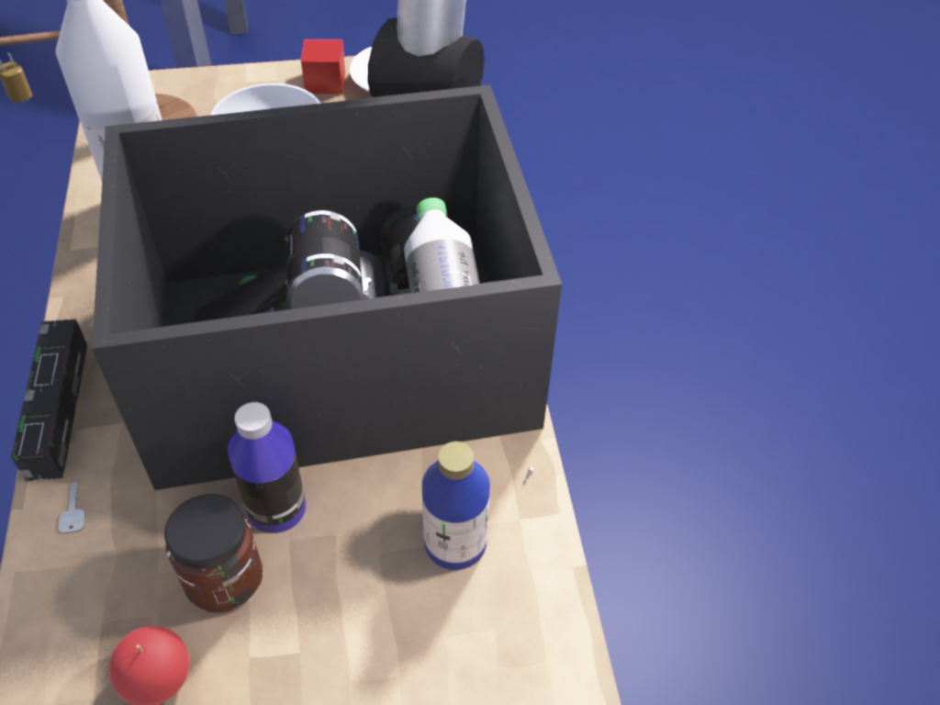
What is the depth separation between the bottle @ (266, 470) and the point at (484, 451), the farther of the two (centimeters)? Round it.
15 cm
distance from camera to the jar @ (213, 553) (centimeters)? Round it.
82 cm
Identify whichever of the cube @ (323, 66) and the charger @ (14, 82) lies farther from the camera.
The cube
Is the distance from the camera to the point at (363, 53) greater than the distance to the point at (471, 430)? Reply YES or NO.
YES
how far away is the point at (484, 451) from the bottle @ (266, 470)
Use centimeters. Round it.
24 cm
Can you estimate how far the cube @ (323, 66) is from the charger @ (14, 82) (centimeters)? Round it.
40 cm
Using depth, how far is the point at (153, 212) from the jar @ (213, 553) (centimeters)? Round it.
43 cm
